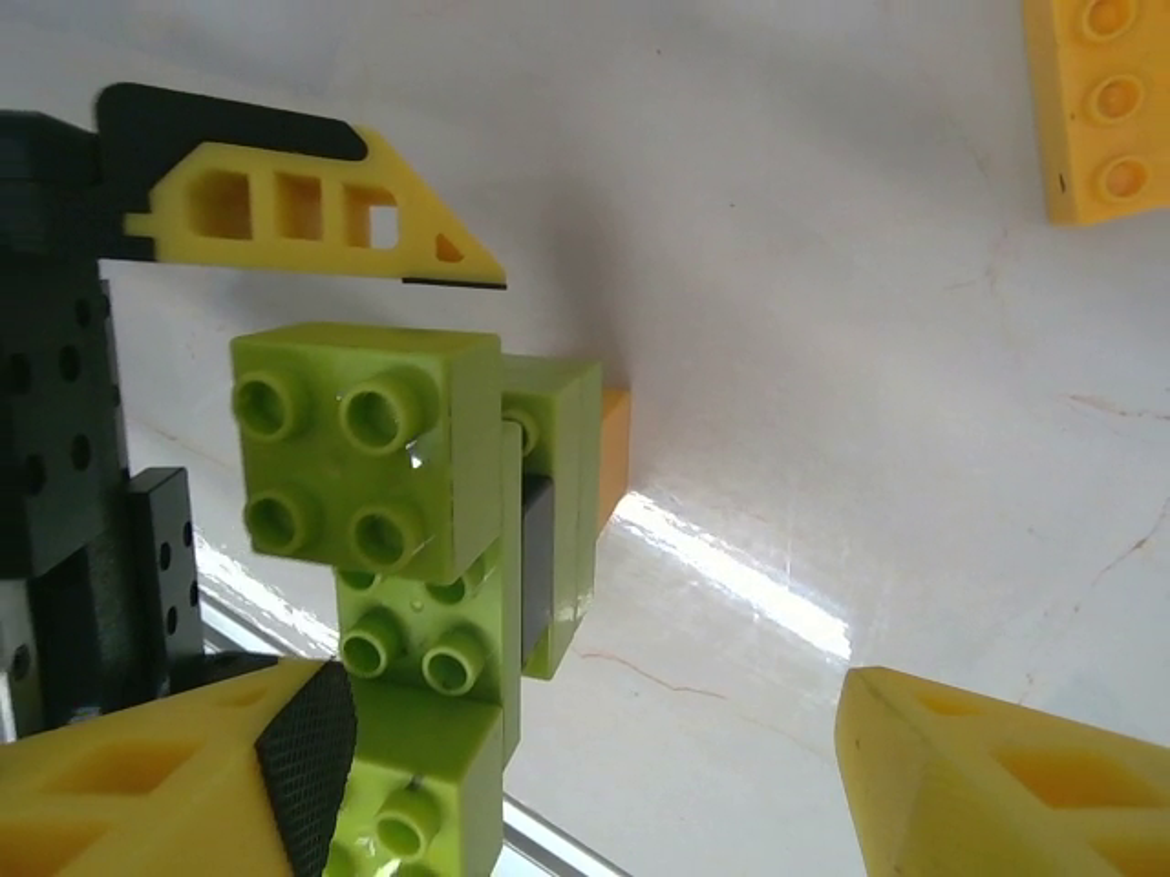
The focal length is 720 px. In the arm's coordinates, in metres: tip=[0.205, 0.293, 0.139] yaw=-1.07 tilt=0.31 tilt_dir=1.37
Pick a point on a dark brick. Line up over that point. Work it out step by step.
Dark brick: at (534, 572)
Going straight down, the gripper lands at: (692, 445)
Gap right in the image ~ -0.019 m
Gap up in the image ~ -0.001 m
Image right, in the arm's axes = (cos(yaw), sin(yaw)) = (cos(-1.07), sin(-1.07)) = (0.480, -0.877)
Image up, in the arm's axes = (-sin(yaw), cos(yaw)) = (0.877, 0.480)
Move = gap right * image right + gap up * image up = -0.019 * (0.480, -0.877) + (-0.001) * (0.877, 0.480) = (-0.010, 0.016) m
New position = tip + move = (0.205, 0.293) + (-0.010, 0.016) = (0.195, 0.309) m
Distance to move = sqrt((-0.010)**2 + 0.016**2) = 0.019 m
Lined up before the move (within 0.02 m)? 0.019 < 0.02, so yes
